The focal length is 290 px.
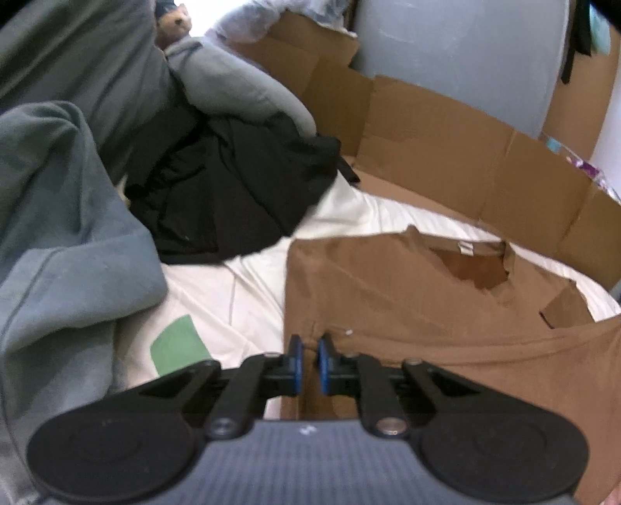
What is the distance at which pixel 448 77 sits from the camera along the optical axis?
0.372 meters

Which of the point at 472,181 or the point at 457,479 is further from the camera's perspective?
the point at 472,181

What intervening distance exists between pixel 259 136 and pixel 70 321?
27.2cm

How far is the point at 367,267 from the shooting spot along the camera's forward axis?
0.275 meters

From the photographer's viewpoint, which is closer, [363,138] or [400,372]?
[400,372]

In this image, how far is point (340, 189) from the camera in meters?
0.360

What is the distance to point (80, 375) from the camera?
129mm

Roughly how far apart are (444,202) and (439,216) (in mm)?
117

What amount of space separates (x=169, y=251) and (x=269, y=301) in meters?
0.109

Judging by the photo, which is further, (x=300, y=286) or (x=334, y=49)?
(x=334, y=49)

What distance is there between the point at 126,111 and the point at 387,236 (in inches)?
13.51

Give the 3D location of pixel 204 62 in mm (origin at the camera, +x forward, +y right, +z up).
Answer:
(266, -126, 265)

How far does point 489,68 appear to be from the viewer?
0.324 m

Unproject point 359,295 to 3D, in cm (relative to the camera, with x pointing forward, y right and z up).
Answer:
(24.7, 4.7, -1.6)

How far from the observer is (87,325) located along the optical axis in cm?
13.8

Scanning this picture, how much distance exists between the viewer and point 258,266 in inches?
10.58

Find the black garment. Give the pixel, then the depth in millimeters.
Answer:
[225,186], 276 millimeters

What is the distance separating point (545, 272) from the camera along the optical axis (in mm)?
360
